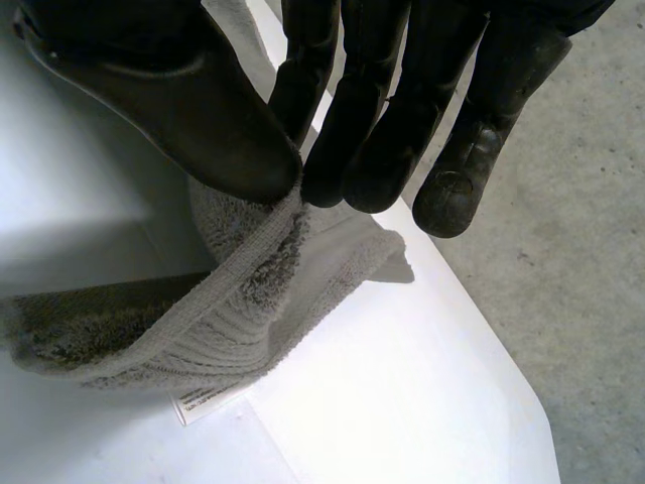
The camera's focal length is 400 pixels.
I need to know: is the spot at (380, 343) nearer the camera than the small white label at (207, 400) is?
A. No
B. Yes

A.

